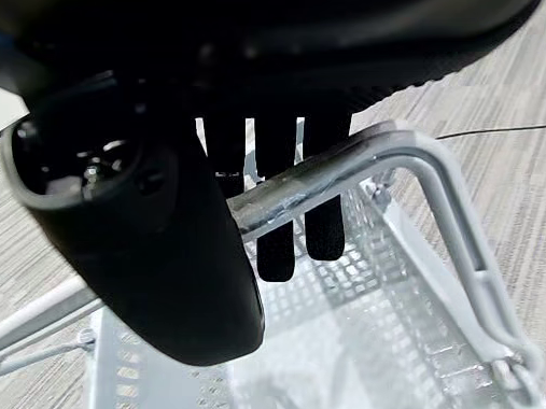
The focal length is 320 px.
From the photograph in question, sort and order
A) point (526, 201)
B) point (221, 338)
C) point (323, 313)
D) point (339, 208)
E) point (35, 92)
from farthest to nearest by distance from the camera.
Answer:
point (526, 201) → point (323, 313) → point (339, 208) → point (221, 338) → point (35, 92)

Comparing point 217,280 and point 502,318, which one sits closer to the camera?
point 217,280

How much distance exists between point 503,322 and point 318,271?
33.1 centimetres

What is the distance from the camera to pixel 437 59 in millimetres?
65

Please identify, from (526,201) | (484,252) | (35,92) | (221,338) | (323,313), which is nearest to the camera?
(35,92)

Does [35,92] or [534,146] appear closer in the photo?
[35,92]

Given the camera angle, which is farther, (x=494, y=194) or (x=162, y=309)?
(x=494, y=194)

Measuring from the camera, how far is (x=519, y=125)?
37.14 inches

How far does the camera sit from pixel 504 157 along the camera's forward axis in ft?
2.951

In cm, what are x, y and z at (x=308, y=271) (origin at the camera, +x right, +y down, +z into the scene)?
(5.5, 10.4, 50.2)

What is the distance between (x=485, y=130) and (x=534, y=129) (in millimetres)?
115

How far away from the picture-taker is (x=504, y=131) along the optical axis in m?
0.942

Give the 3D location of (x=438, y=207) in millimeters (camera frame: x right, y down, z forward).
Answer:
(54, 1, 111)

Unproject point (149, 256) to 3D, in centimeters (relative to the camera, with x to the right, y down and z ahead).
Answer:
(-2.4, 1.0, 6.1)

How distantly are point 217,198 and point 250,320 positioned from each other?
0.129 ft

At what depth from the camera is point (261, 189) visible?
0.094m

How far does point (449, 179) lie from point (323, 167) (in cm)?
4.6

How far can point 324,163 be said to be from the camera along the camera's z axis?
3.77 inches

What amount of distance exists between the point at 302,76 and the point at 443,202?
0.077m

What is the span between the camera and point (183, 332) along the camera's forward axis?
80 mm

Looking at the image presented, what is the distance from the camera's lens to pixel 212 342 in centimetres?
8.6

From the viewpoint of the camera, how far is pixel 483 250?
0.487 ft
